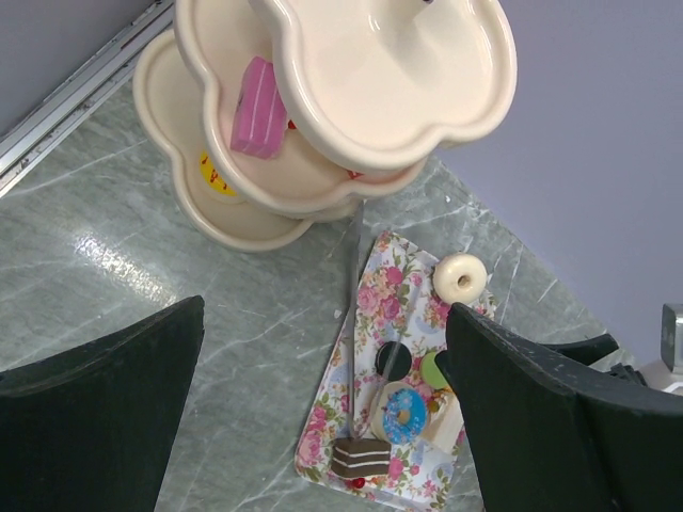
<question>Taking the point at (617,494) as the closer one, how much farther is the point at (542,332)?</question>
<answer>Behind the point at (617,494), at a greater camera distance, sits the point at (542,332), by 587 millimeters.</answer>
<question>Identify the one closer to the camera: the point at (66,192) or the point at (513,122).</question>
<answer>The point at (66,192) and the point at (513,122) differ in depth, and the closer of them is the point at (66,192).</answer>
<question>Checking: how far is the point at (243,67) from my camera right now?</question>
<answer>The camera depth at the point at (243,67) is 316 millimeters.</answer>
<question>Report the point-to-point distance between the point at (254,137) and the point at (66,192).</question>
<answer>The direct distance between the point at (254,137) and the point at (66,192) works out to 205 millimeters.</answer>
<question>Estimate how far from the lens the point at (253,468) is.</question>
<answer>By my estimate, the point at (253,468) is 424 millimeters from the camera.</answer>
